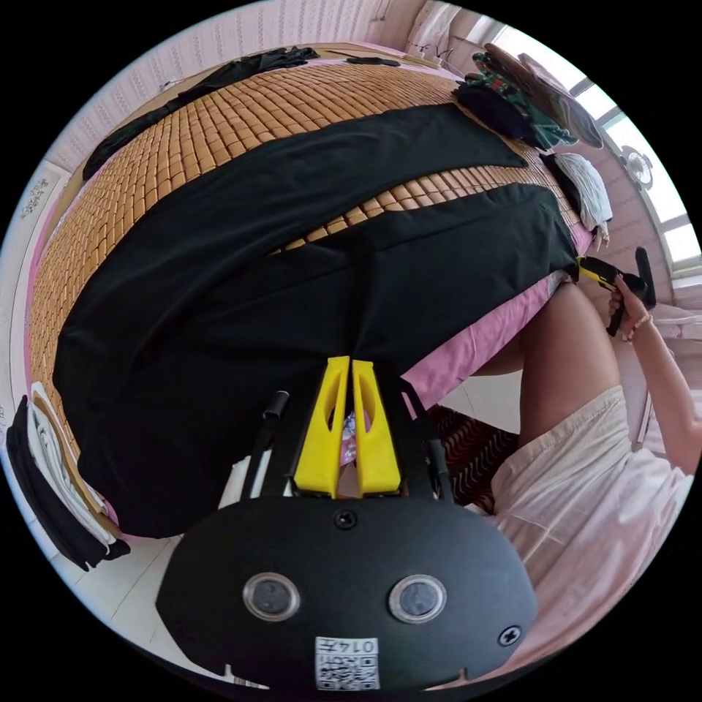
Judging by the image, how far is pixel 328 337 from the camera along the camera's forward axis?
21.9 cm

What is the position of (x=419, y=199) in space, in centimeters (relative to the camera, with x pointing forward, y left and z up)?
(25.5, -9.9, 24.4)

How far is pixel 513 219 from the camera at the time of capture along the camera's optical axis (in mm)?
271

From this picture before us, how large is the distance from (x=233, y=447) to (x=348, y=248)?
27.6 cm

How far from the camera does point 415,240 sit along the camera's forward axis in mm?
233

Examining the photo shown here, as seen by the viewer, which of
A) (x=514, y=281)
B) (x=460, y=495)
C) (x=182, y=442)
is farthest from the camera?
(x=460, y=495)

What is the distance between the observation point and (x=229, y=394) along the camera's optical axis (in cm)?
20.4

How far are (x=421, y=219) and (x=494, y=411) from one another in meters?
1.163

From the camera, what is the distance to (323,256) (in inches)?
8.66

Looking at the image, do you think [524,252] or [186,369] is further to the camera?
[524,252]

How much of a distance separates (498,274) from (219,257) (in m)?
0.394

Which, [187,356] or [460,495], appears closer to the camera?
[187,356]

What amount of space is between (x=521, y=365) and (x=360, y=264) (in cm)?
55.1

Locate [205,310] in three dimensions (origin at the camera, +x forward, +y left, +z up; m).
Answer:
(0.207, 0.182, 0.057)

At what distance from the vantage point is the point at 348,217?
0.784 feet

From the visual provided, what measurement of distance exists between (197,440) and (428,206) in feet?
1.490

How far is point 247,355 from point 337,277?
0.430 ft

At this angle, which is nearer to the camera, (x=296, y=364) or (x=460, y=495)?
(x=296, y=364)

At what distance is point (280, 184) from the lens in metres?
0.211

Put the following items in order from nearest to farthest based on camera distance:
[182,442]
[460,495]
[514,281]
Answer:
[182,442]
[514,281]
[460,495]

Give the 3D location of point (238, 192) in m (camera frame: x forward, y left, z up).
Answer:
(0.201, 0.161, 0.227)

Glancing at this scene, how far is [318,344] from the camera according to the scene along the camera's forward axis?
216 mm

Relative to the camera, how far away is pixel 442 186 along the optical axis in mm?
262
